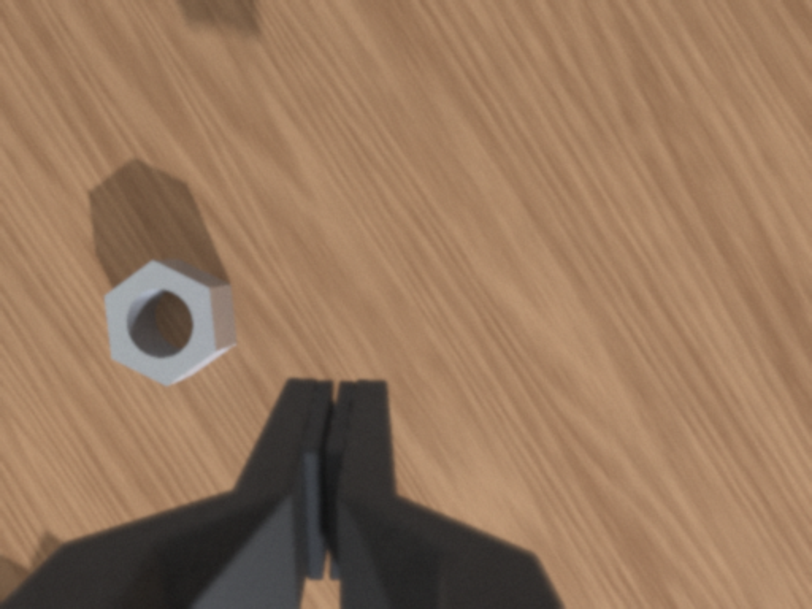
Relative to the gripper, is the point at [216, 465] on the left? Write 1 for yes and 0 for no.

1

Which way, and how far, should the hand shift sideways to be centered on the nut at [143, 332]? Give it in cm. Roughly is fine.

5 cm left.

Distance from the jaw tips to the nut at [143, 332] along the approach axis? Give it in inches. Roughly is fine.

2 in.

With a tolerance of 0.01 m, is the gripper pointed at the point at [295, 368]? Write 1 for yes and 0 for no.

0

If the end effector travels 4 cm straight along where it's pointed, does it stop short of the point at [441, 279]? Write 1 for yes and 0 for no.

1

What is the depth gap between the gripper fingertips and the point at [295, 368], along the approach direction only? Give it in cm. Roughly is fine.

5 cm.

